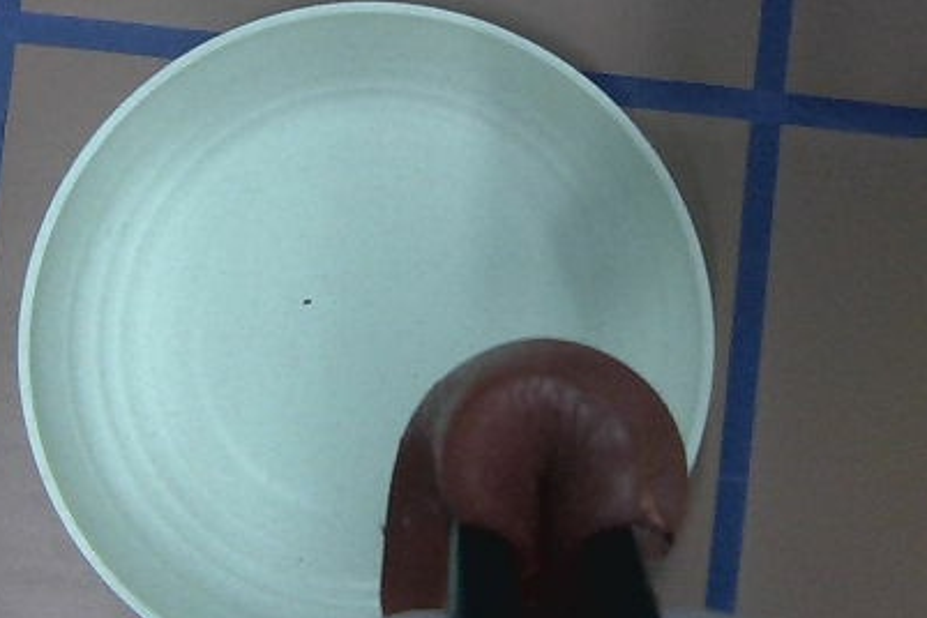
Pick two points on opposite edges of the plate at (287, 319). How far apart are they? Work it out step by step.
Actual size: about 19.8 cm
Opposite edges: (51, 502), (640, 133)
Apparent size = sqrt((640 - 51)^2 + (502 - 133)^2) = 695 px
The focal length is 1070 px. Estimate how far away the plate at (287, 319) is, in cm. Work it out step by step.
Depth = focal length * actual size / apparent size = 1070 * 19.8 / 695 = 30.5 cm
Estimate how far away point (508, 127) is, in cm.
33.0
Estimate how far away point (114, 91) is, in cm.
33.0
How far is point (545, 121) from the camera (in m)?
0.33
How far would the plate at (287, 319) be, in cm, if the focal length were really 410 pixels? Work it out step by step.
Depth = focal length * actual size / apparent size = 410 * 19.8 / 695 = 11.7 cm
